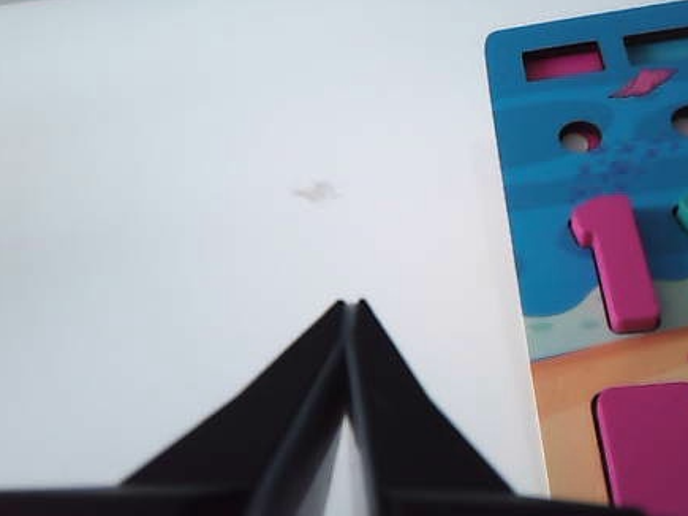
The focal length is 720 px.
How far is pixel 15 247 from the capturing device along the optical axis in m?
0.331

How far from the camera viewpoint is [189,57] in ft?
1.443

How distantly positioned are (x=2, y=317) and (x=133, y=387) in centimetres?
7.9

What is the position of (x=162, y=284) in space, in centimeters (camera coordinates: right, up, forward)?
(-7.2, -1.0, 29.2)

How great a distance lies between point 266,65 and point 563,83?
22.8 centimetres

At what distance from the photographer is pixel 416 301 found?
25.5cm

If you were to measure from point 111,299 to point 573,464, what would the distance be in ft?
0.629

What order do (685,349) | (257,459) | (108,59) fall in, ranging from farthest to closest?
(108,59) > (685,349) > (257,459)

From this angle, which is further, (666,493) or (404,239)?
(404,239)

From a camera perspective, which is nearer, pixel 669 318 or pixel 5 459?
pixel 669 318

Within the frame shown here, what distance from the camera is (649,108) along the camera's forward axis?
0.705ft

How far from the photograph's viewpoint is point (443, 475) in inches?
2.70

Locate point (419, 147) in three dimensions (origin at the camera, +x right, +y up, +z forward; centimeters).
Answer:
(3.5, 5.0, 32.5)

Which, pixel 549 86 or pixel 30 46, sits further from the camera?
pixel 30 46

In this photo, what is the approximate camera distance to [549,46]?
23.7cm

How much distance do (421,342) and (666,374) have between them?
0.084 m

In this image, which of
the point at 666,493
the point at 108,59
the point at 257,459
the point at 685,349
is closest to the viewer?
the point at 257,459

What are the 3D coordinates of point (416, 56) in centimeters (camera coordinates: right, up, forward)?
(4.0, 11.2, 39.2)

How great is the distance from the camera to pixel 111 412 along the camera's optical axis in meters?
0.249

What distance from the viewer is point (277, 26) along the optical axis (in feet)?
1.477

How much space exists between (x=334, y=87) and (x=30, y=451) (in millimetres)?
228

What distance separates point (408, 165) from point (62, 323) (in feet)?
0.508

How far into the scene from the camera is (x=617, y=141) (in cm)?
21.2
